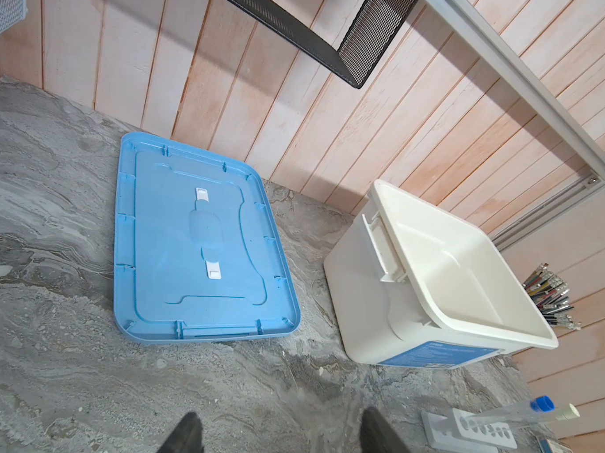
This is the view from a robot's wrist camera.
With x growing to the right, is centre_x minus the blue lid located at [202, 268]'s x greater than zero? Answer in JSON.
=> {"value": "yes"}
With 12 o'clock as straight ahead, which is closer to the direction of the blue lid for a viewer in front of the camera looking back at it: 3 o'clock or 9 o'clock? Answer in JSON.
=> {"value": "3 o'clock"}
